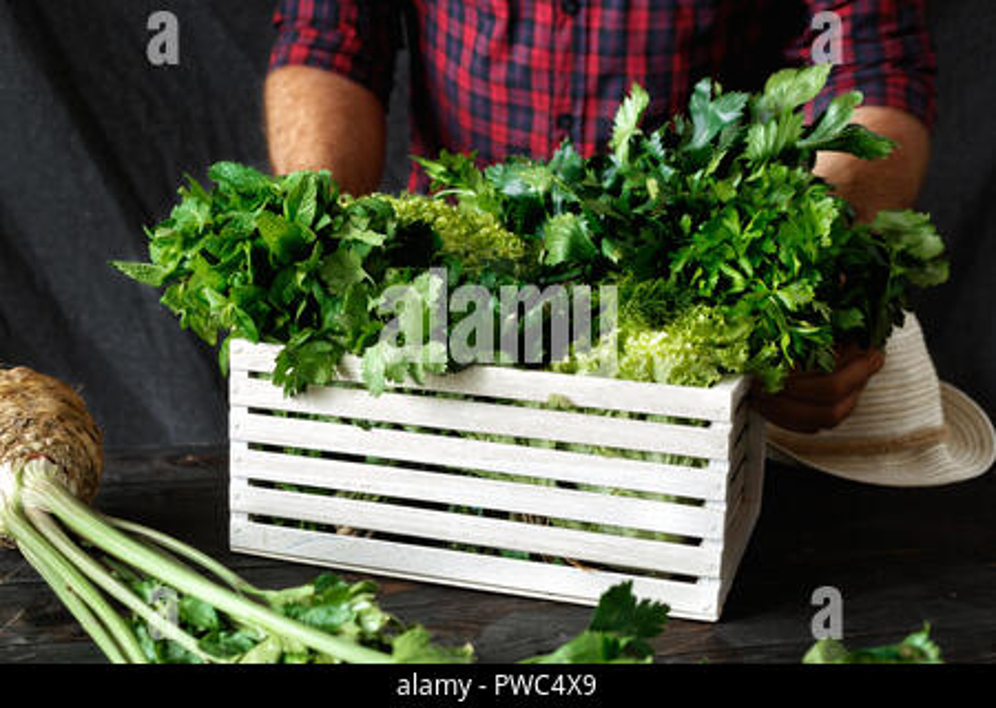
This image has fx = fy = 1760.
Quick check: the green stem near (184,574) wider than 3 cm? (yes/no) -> no
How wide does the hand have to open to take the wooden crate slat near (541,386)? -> My estimate is 1.8 cm.
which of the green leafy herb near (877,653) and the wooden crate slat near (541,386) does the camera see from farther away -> the wooden crate slat
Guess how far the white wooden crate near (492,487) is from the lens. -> Roughly 119.6 cm from the viewpoint.
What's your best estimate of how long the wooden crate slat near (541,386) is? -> I'd put the wooden crate slat near (541,386) at 33.3 cm.
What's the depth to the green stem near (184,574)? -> It's roughly 110.8 cm from the lens.
